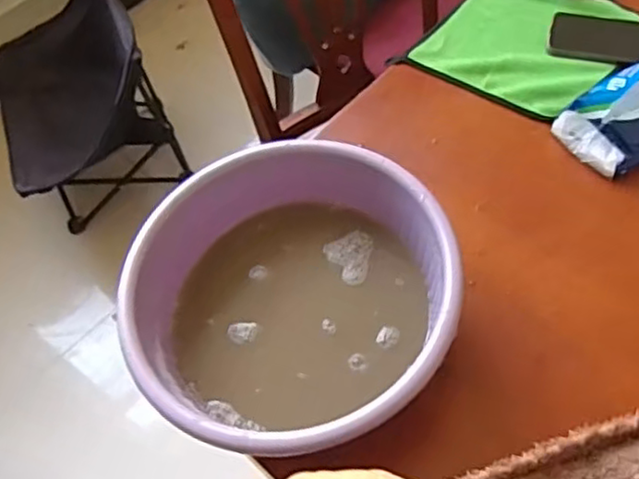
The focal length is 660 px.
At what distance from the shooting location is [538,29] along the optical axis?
0.83 m

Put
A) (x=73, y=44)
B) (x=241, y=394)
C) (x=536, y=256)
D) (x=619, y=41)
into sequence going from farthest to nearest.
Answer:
1. (x=73, y=44)
2. (x=619, y=41)
3. (x=536, y=256)
4. (x=241, y=394)

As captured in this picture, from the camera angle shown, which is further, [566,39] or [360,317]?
[566,39]

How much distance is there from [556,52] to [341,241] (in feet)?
1.27

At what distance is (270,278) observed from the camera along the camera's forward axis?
66.5 centimetres

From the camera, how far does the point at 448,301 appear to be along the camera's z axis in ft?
1.81

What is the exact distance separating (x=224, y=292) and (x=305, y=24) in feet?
1.85

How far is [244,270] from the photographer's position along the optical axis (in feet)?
2.21

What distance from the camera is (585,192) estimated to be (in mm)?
699

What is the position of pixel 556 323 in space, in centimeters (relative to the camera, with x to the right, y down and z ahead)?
(22.9, 8.1, 63.5)

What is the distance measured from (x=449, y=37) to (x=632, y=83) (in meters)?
0.25

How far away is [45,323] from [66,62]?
631 millimetres

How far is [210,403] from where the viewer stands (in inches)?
23.72

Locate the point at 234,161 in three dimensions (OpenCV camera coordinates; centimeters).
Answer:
(-8.3, -7.6, 64.8)

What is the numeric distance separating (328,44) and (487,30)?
13.18 inches

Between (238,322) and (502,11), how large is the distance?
538 mm

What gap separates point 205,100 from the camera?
1.99 metres

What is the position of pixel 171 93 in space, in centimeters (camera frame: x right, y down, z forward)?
(-43.3, -42.8, 195.2)

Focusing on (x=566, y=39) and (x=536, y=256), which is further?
(x=566, y=39)

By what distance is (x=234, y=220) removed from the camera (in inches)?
27.09

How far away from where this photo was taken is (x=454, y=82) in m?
0.81

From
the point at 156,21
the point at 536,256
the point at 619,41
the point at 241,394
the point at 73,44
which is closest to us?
the point at 241,394

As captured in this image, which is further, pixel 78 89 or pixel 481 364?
pixel 78 89
